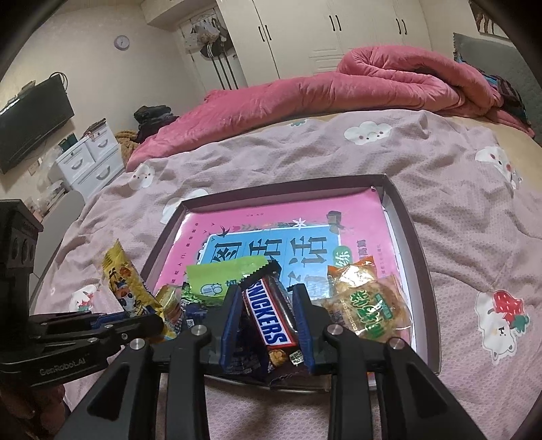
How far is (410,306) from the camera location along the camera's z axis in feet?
0.471

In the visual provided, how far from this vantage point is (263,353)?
12.6 centimetres

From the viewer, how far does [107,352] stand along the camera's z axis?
8.3cm

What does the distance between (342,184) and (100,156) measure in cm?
162.7

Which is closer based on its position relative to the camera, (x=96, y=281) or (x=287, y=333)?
(x=287, y=333)

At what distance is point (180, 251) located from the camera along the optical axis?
27.3 centimetres

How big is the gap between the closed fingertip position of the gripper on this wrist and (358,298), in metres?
0.056

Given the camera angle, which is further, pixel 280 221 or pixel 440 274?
pixel 280 221

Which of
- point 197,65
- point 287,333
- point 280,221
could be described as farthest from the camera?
point 197,65

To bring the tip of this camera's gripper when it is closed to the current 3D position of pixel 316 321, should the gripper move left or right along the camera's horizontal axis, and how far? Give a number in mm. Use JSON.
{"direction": "right", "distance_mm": 20}

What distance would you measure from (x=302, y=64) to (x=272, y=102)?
6.530 feet

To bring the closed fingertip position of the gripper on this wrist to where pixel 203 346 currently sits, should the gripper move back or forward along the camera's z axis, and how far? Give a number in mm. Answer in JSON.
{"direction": "back", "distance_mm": 57}

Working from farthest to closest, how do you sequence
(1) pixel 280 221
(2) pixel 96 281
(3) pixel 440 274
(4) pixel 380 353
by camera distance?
1. (2) pixel 96 281
2. (1) pixel 280 221
3. (3) pixel 440 274
4. (4) pixel 380 353

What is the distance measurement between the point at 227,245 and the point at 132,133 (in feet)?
5.965

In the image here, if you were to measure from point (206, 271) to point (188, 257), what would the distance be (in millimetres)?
93

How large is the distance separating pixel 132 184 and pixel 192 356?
0.565 metres

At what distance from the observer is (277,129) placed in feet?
1.403

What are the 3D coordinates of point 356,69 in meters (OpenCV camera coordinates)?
(0.352, -0.674, 0.577)

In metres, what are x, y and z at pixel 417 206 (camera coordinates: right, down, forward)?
(0.175, -0.035, 0.198)

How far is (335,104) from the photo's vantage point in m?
0.524

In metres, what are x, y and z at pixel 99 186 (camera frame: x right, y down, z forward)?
(-1.197, -0.358, 1.079)

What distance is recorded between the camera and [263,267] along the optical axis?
6.29 inches

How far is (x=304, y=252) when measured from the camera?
217 millimetres

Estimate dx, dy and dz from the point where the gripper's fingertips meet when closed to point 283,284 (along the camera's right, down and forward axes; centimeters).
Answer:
(1.3, 1.0, 6.9)

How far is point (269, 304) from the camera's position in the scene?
0.437 feet

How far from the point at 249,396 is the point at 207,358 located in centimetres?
11.1
